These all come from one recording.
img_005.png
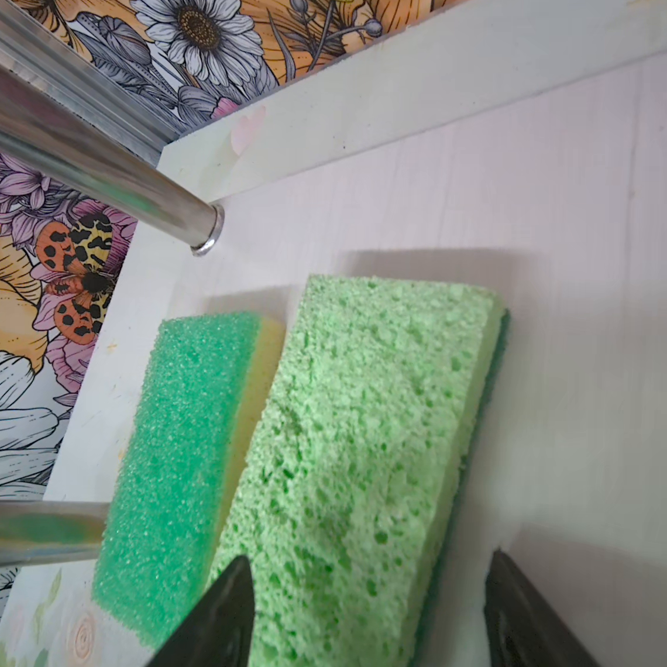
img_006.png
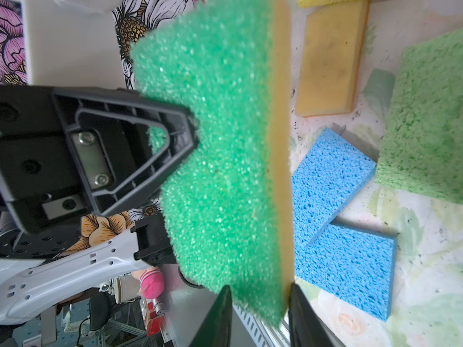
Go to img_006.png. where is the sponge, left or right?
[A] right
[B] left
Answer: A
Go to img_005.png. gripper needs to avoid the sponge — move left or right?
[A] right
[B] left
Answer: A
